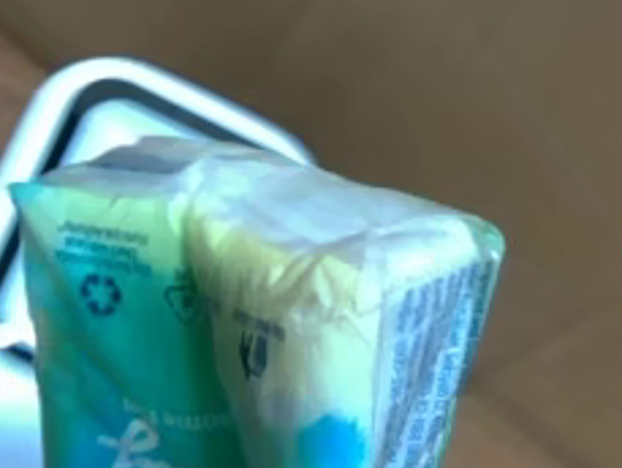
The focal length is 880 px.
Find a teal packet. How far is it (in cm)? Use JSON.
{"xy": [259, 295], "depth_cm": 8.6}
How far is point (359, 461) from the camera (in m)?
0.083
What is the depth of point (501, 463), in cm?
35.7
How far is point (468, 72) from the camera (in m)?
0.266
